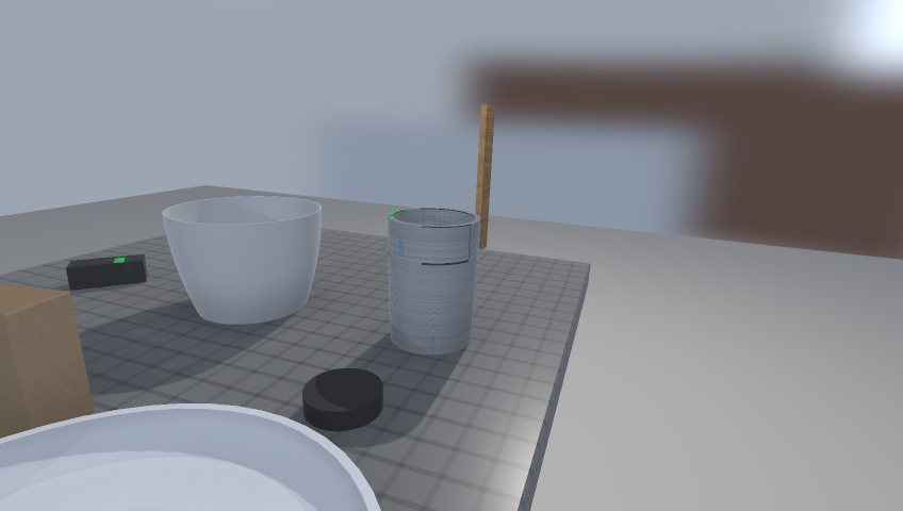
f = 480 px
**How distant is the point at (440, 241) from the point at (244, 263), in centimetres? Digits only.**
15

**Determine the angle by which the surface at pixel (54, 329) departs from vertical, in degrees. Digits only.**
0

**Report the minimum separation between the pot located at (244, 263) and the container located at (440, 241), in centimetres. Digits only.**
7

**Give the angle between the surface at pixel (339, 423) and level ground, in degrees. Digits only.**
90

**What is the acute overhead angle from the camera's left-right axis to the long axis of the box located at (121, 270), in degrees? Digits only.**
29

